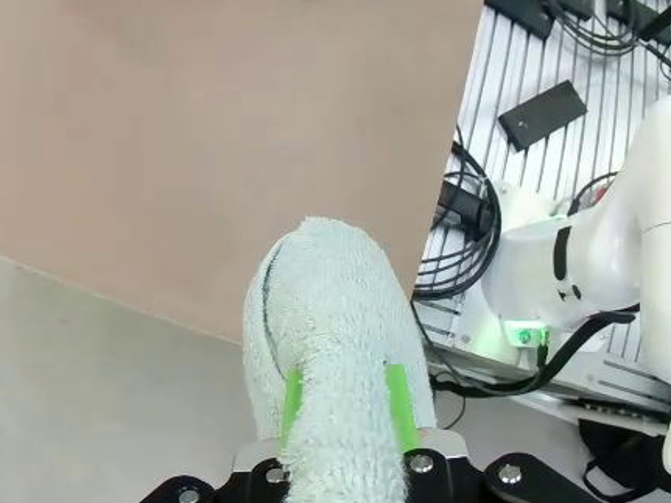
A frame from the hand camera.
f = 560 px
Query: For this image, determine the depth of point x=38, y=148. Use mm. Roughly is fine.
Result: 534mm.
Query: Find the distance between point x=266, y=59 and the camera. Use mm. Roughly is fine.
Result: 590mm.
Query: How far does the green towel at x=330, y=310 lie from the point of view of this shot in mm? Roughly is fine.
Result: 154mm.
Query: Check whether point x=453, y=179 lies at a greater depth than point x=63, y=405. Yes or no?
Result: No.
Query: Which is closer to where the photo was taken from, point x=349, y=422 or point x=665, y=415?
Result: Point x=349, y=422.
